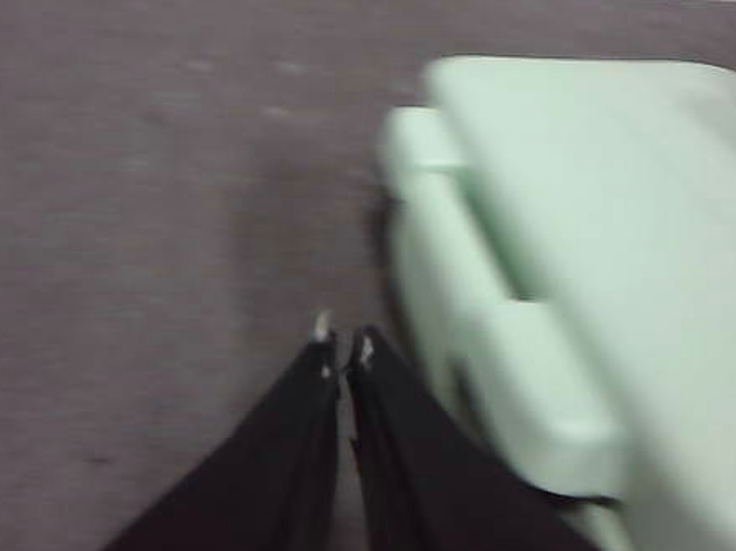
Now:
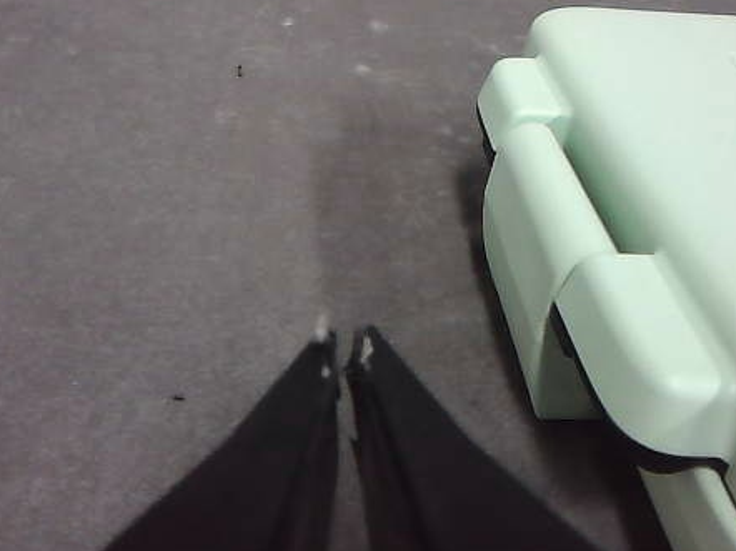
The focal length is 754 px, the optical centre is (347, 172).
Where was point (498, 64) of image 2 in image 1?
[399, 115]
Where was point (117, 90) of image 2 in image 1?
[27, 142]
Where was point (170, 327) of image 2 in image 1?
[91, 387]
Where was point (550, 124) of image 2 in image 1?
[450, 173]
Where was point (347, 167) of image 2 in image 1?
[263, 213]
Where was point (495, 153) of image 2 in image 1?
[400, 203]
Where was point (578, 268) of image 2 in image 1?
[478, 317]
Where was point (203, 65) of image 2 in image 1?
[116, 113]
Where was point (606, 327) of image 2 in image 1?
[503, 372]
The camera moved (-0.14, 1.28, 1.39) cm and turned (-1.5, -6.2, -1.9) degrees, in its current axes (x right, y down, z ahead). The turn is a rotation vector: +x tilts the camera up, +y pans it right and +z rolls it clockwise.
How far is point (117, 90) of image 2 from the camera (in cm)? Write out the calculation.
In image 1: (27, 142)
Lens distortion: small
Corrected for the turn = (27, 142) rotated by (1.5, 6.2, 1.9) degrees = (120, 115)
Disparity in y = 115 - 90 = 25 px
Pixels from centre = 115 - 172 = -57 px
Depth = (focal length * move down - pixels from centre * move ahead) / disparity = (754 * 1.28 - (-57) * 1.39) / 25 = (965.12 - (-79.23)) / 25 = 1044.35 / 25 = 41.8 cm
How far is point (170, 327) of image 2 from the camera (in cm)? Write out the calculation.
In image 1: (91, 387)
Lens distortion: small
Corrected for the turn = (91, 387) rotated by (1.5, 6.2, 1.9) degrees = (174, 353)
Disparity in y = 353 - 327 = 26 px
Pixels from centre = 353 - 172 = 181 px
Depth = (focal length * move down - pixels from centre * move ahead) / disparity = (754 * 1.28 - 181 * 1.39) / 26 = (965.12 - 251.59) / 26 = 713.53 / 26 = 27.4 cm
